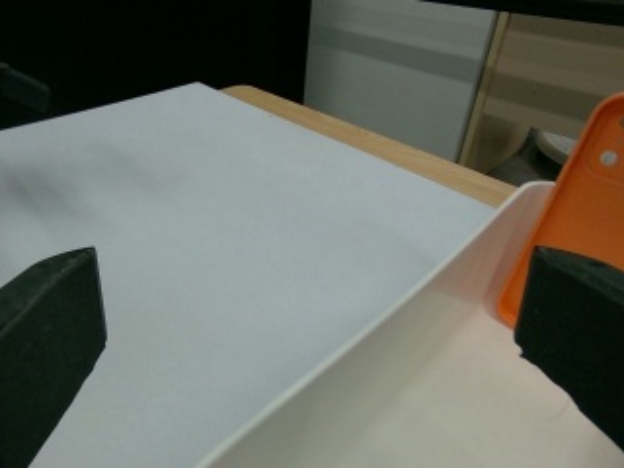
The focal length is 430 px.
What's the difference between how far the phone case @ (609, 186) is and how far the tray @ (404, 322) is from the camera?
(A) 0.06 m
(B) 0.10 m
(A)

I need to know if pixel (439, 281) is closer than 0.1 m to the camera.
(A) Yes
(B) No
(B)

Judging from the image, how far is pixel (344, 297) from the tray @ (404, 322)?
(A) 0.26 m
(B) 0.18 m
(C) 0.12 m
(C)

What's the camera depth reading for pixel (96, 114)?
(A) 0.41 m
(B) 0.58 m
(B)

Depth of pixel (344, 336) from the viewer?
(A) 0.43 m
(B) 0.13 m
(C) 0.19 m
(D) 0.29 m
(D)

